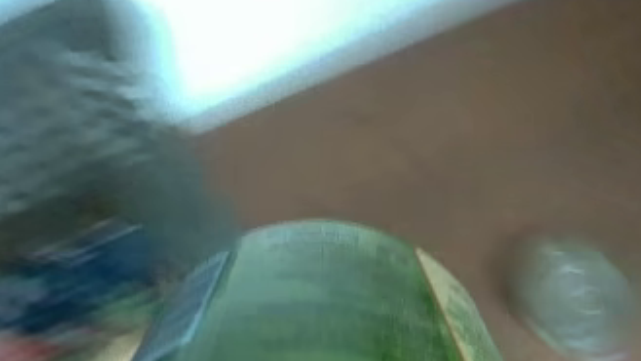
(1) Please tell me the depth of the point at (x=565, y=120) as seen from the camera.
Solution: approx. 54.9 cm
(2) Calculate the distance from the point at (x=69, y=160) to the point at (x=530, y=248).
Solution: approx. 36.7 cm
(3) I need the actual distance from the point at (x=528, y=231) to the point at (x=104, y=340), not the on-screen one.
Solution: approx. 35.9 cm
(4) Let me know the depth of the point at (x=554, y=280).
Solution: approx. 46.2 cm
